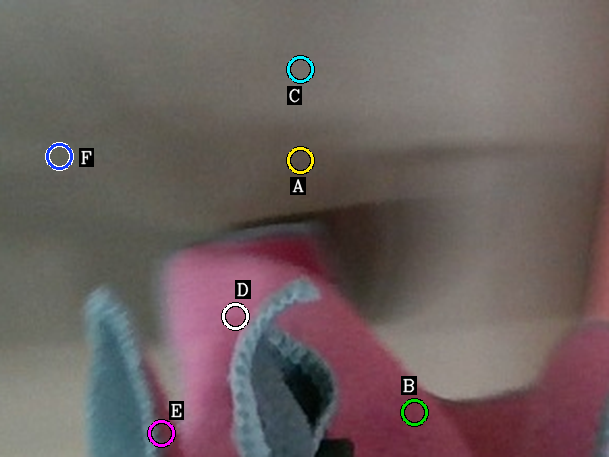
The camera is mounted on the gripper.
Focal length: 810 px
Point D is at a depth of 9 inches.
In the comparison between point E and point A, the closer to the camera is point E.
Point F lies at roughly 11 inches from the camera.
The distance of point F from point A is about 3 inches.
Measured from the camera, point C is 11 inches away.
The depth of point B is 7 inches.
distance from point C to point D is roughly 3 inches
